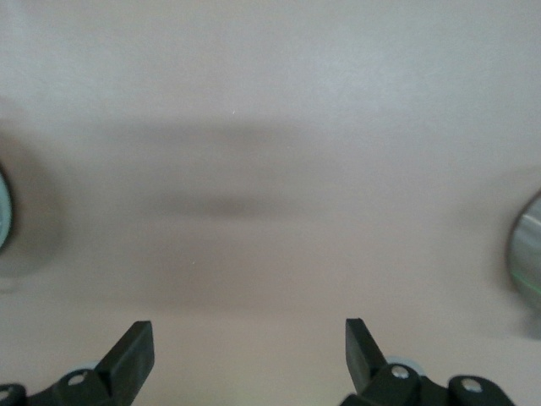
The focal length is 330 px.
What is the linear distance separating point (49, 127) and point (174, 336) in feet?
1.277

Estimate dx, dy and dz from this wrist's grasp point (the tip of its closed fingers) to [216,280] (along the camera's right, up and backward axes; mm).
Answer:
(-79, -63, -364)

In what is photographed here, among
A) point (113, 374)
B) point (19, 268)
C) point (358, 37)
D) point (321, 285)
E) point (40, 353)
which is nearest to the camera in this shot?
point (113, 374)

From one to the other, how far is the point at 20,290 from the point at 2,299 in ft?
0.141

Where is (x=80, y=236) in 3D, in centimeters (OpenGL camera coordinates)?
(-31.1, -5.2, -52.7)

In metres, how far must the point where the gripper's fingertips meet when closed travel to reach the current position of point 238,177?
0.328

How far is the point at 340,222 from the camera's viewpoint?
0.480 metres

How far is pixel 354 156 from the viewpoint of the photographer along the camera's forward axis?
1.477 ft

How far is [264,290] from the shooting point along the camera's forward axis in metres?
0.525

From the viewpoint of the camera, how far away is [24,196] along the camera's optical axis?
0.515 metres

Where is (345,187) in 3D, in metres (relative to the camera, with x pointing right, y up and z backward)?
(0.103, 0.024, -0.464)

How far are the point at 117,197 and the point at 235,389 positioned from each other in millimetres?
397

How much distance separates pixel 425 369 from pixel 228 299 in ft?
1.145

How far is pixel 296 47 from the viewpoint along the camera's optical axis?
417 millimetres

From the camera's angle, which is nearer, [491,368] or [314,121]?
[314,121]

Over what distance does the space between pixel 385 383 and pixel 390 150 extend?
389 mm

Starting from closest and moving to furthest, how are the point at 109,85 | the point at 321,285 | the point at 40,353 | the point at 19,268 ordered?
the point at 109,85
the point at 321,285
the point at 19,268
the point at 40,353

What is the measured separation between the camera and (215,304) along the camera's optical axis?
54.1 centimetres

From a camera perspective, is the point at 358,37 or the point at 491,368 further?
the point at 491,368

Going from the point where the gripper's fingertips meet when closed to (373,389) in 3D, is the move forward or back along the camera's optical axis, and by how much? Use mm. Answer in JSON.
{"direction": "back", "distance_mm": 68}

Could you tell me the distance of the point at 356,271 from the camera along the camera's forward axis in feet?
1.643

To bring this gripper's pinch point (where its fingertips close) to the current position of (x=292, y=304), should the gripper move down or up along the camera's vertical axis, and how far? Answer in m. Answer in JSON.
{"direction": "down", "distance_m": 0.101}

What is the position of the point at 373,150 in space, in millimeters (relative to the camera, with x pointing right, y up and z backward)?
(137, 73, -446)

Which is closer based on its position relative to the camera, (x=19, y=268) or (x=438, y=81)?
(x=438, y=81)

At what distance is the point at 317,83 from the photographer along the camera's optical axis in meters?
0.427

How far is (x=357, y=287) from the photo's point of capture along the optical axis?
1.668 ft

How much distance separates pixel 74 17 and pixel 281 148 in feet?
1.065
